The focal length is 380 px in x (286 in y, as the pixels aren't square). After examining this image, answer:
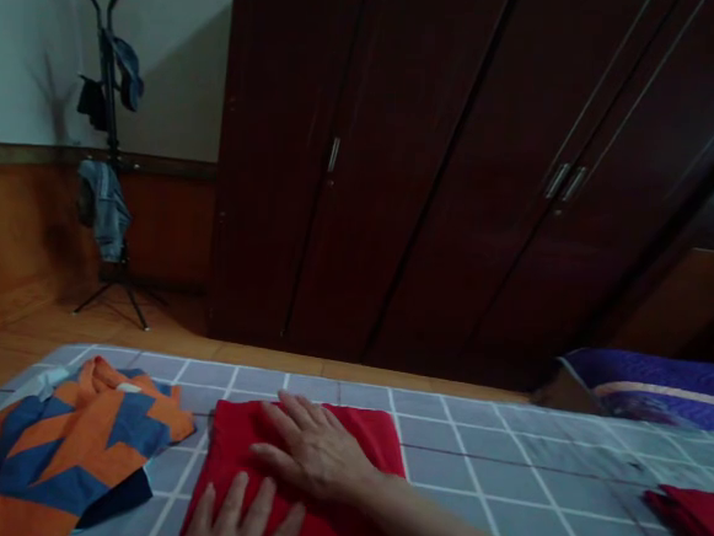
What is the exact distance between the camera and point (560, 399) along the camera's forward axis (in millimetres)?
1118

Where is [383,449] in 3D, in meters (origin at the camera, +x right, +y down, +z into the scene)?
(0.029, 0.256, 0.385)

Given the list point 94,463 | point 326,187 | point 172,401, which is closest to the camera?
point 94,463

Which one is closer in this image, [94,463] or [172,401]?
[94,463]

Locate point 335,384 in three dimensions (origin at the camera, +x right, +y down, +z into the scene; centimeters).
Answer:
(-3.0, 21.8, 51.7)

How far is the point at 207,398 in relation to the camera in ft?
1.423

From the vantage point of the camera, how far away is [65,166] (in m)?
1.701

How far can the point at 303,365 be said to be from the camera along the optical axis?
5.063 feet

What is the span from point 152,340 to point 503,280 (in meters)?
1.458

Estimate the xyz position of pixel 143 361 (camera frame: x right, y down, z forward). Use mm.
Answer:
(-301, 174, 481)

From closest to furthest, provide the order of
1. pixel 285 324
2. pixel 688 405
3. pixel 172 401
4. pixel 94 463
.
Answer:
pixel 94 463
pixel 172 401
pixel 688 405
pixel 285 324

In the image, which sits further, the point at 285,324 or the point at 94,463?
the point at 285,324

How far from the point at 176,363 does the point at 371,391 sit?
0.922ft

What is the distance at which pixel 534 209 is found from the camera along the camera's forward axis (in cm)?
142.0

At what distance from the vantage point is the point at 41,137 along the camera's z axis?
1.489m

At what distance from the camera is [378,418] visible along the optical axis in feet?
1.418

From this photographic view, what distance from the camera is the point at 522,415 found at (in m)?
0.542

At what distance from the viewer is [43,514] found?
0.215 metres

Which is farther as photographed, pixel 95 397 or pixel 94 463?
pixel 95 397

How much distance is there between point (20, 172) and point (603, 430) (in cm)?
206.8

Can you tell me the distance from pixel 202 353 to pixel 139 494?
1330 millimetres

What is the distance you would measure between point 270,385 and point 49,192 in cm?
182.9

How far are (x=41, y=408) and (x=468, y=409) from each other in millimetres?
516
